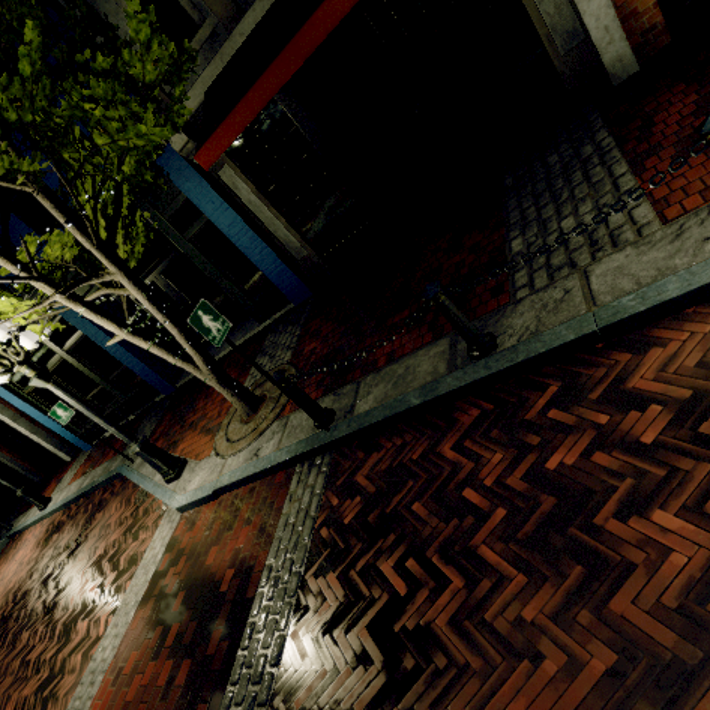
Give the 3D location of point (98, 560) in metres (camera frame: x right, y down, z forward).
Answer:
(-4.57, 3.67, 7.89)

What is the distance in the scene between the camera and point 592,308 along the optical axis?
13.1 ft

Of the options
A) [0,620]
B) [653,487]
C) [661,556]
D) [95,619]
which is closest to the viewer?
[661,556]

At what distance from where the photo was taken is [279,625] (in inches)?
155

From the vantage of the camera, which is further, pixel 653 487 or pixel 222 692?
pixel 222 692

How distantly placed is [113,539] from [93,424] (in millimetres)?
7132

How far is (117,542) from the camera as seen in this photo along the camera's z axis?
7.85 metres

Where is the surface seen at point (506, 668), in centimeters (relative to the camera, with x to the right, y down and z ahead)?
(84, 176, 260)

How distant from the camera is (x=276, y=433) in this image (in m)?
6.26

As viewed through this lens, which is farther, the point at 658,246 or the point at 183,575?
the point at 183,575

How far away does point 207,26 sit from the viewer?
724cm

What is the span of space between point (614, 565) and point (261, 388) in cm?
594

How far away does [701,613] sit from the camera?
2273 mm

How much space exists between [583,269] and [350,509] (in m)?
2.98

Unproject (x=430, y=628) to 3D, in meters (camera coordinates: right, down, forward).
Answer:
(0.49, 1.81, 3.06)

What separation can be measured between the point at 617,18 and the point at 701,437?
565 cm

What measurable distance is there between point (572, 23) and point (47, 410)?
50.1 feet

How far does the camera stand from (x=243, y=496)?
5958 millimetres

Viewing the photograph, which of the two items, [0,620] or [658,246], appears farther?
[0,620]

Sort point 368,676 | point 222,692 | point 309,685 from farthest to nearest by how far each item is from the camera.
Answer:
1. point 222,692
2. point 309,685
3. point 368,676

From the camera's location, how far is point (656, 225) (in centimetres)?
420

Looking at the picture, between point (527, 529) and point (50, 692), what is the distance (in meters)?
6.78

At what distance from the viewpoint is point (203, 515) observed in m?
6.34
